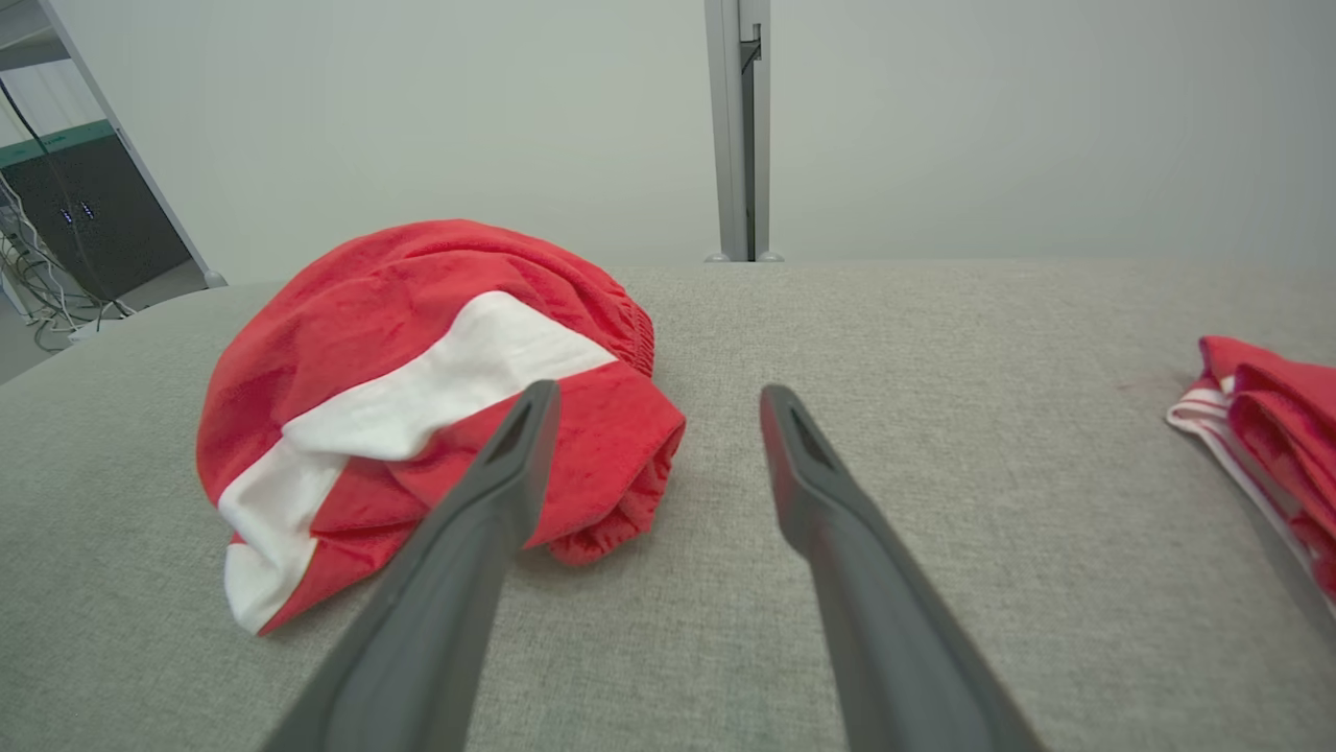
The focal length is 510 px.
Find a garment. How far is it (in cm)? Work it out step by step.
Location: (418, 367)
Endpoints: (196, 460), (653, 360)
Apparent size = sqrt((653 - 196)^2 + (460 - 360)^2) = 468 px
Real size ≈ 16.6 cm
Depth = focal length * real size / apparent size = 510 * 16.6 / 468 = 18.1 cm
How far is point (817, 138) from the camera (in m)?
0.58
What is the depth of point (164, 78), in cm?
71.1
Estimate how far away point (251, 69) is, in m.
0.68
